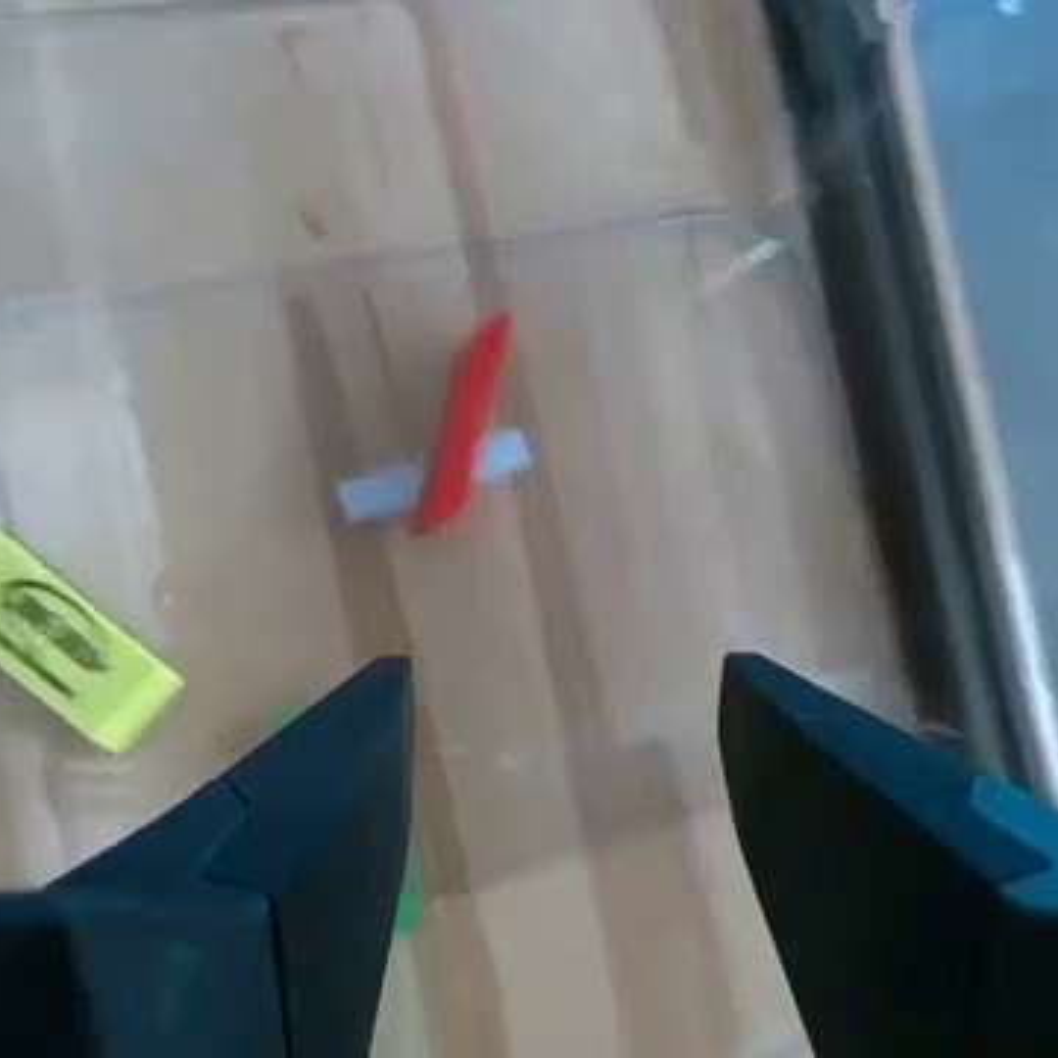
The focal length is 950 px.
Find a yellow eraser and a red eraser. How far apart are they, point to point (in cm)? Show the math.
Yellow eraser: pixel (51, 639), depth ≈ 19.0 cm
Red eraser: pixel (468, 427), depth ≈ 22.3 cm
Offset across the image ≈ 9.5 cm
Depth offset = 22.3 - 19.0 = 3.3 cm
Total distance = √(offset across the image² + depth offset²) = √(9.5² + 3.3²) = 10.1 cm
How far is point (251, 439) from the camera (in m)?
0.21
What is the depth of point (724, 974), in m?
0.23
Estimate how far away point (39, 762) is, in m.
0.20
